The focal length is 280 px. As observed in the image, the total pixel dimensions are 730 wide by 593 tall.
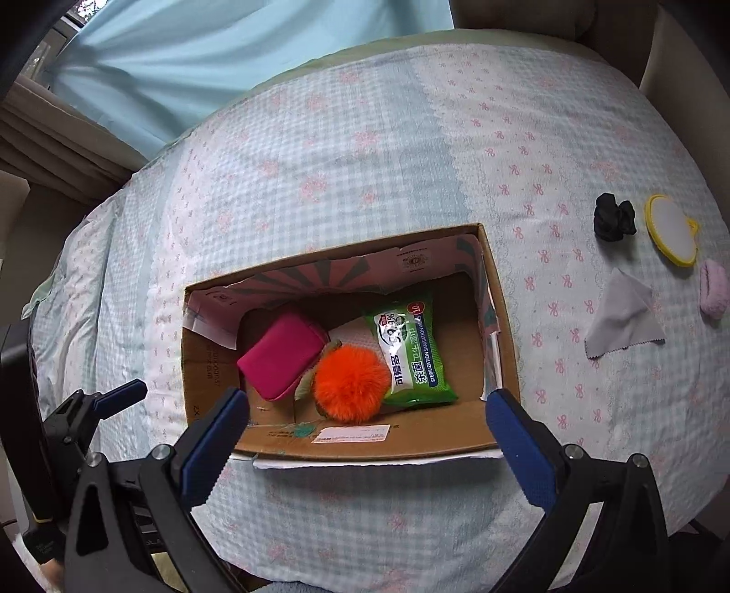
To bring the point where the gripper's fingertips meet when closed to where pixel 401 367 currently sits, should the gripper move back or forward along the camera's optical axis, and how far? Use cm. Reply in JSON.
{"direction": "forward", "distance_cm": 11.7}

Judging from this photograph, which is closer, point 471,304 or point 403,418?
point 403,418

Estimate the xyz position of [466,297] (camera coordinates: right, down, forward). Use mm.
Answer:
(106, -15, 282)

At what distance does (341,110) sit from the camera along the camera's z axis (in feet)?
1.273

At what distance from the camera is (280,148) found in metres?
0.411

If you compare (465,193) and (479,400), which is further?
(465,193)

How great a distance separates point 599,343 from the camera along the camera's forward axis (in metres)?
0.227

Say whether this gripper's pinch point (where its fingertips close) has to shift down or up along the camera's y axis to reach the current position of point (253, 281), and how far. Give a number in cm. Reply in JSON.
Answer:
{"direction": "up", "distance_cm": 6.8}

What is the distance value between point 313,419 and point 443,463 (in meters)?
0.156

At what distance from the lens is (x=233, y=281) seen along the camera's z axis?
274 mm

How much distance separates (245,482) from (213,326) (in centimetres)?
22.7

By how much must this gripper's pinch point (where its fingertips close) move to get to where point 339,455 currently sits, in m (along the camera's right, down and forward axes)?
(-0.022, 0.074, 0.067)

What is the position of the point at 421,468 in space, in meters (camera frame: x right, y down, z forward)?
(0.060, 0.169, 0.265)

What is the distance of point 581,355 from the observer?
0.236 m

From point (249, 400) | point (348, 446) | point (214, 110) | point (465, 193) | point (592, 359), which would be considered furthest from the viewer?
point (214, 110)

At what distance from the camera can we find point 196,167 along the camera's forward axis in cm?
49.3

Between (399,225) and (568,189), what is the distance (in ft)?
0.770

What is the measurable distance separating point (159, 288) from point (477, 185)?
58.3 cm

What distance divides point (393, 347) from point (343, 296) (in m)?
0.096

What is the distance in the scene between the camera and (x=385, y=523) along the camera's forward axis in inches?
10.18

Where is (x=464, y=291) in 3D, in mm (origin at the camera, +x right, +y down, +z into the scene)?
(104, -22, 283)

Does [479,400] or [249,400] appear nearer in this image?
[479,400]

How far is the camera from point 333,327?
1.036 feet

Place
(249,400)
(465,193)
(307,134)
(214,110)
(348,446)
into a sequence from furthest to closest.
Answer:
(214,110), (307,134), (249,400), (465,193), (348,446)

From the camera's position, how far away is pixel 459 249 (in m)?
0.232

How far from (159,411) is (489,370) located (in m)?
0.543

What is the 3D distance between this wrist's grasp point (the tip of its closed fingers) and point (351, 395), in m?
0.119
